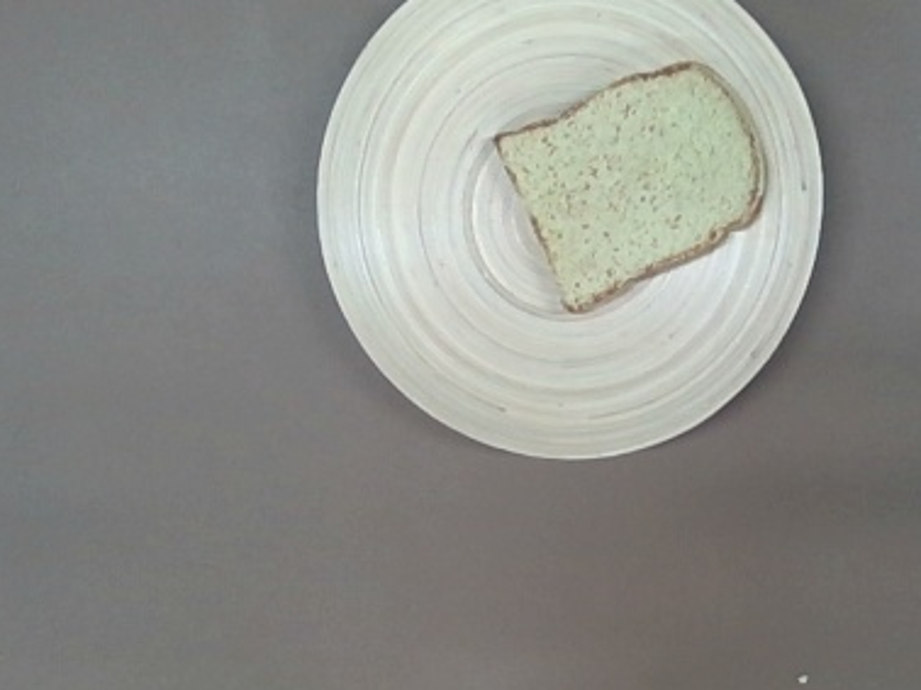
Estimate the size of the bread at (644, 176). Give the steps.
Physical size ≈ 14.1 cm
Edges: (535, 227), (752, 127)
Size in the image = √((752 - 535)² + (227 - 127)²) = 239 px
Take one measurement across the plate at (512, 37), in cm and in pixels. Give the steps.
Physical size ≈ 30.0 cm
Edges: (344, 85), (795, 311)
Size in the image = √((795 - 344)² + (311 - 85)²) = 504 px
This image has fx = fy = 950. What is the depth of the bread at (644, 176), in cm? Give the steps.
Distance from the camera = focal length × physical size / size in the image = 950 × 14.1 / 239 = 56.0 cm
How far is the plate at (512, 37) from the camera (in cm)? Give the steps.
Distance from the camera = focal length × physical size / size in the image = 950 × 30.0 / 504 = 56.5 cm
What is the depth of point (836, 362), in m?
0.619
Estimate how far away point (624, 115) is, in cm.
55.7
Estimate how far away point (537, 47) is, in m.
0.564
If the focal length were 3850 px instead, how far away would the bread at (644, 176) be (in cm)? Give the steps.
Distance from the camera = focal length × physical size / size in the image = 3850 × 14.1 / 239 = 227.1 cm
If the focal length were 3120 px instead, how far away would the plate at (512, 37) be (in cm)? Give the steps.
Distance from the camera = focal length × physical size / size in the image = 3120 × 30.0 / 504 = 185.7 cm
